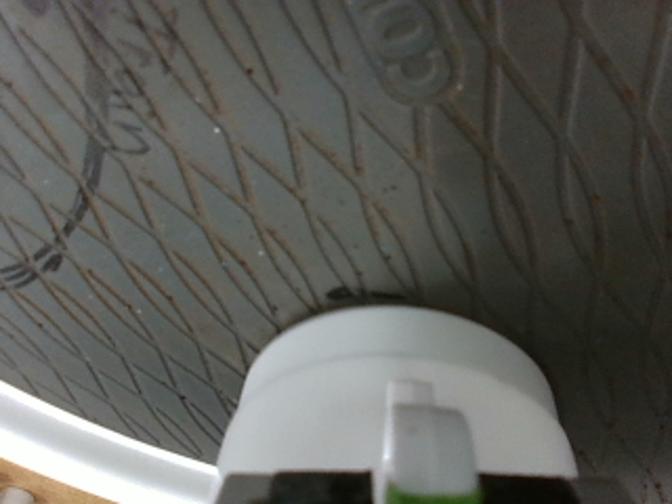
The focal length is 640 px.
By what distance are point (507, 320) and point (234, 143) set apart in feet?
0.185

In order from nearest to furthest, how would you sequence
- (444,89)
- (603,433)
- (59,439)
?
1. (444,89)
2. (603,433)
3. (59,439)

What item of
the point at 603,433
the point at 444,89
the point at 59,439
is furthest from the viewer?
the point at 59,439

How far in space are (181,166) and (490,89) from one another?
0.049 meters

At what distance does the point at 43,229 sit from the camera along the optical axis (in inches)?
4.64

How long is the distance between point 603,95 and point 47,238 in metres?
0.097

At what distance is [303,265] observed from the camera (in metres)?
0.114

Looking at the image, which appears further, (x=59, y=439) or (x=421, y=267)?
(x=59, y=439)

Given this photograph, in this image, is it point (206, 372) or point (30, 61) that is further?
point (206, 372)

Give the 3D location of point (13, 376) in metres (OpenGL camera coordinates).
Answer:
(-0.080, -0.030, -0.155)

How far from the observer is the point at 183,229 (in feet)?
0.368

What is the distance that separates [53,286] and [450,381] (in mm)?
80

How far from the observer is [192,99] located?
0.305 ft

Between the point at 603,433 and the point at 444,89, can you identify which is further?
the point at 603,433

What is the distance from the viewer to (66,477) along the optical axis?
164mm

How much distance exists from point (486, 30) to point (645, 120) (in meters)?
0.025

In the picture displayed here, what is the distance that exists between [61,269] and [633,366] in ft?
0.356

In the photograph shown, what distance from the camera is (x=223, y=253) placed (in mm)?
115

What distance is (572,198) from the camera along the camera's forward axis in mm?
94

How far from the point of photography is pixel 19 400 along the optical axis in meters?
0.159

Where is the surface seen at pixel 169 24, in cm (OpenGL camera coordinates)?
(-2.3, 3.0, -8.5)

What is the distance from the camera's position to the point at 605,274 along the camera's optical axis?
103 millimetres

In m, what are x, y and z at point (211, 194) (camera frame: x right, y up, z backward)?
(-0.022, 0.009, -0.105)
